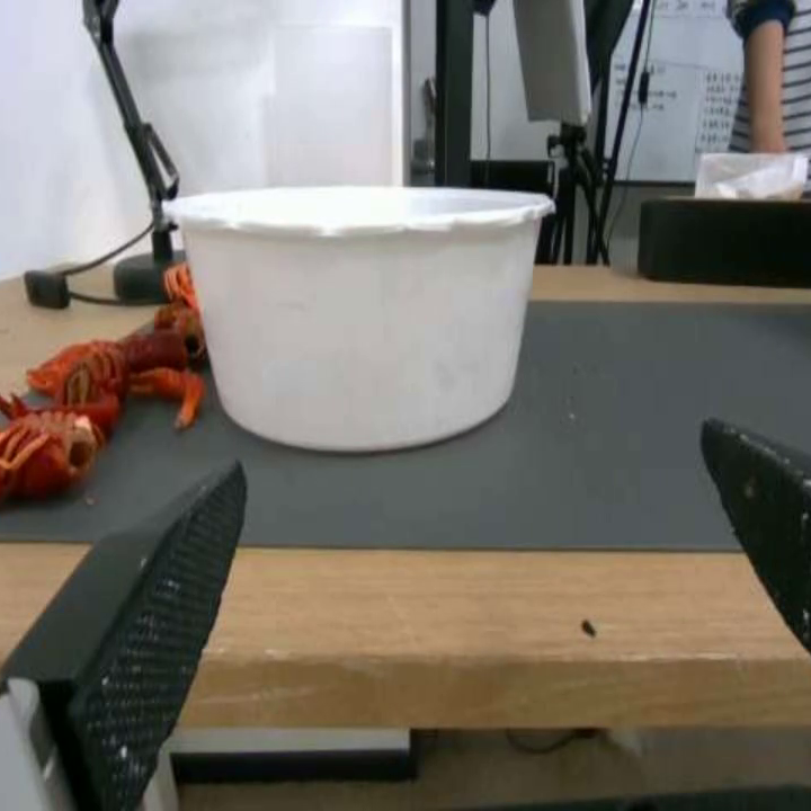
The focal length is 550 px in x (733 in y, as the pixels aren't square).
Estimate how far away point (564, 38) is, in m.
1.194
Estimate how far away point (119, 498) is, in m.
0.246
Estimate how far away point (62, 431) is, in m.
0.232
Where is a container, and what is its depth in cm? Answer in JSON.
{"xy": [363, 308], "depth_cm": 24.5}
